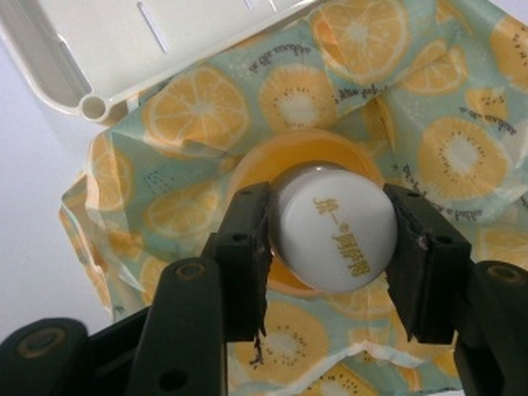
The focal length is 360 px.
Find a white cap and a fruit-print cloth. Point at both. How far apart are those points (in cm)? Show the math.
White cap: at (335, 223), depth: about 9.0 cm
Fruit-print cloth: at (428, 78), depth: about 20.7 cm
Offset across the image: about 10.2 cm
Depth offset = 20.7 - 9.0 = 11.7 cm
Total distance = sqrt(offset across the image^2 + depth offset^2) = sqrt(10.2^2 + 11.7^2) = 15.5 cm
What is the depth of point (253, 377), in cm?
18.5
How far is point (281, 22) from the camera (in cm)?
20.6
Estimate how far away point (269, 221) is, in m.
0.095
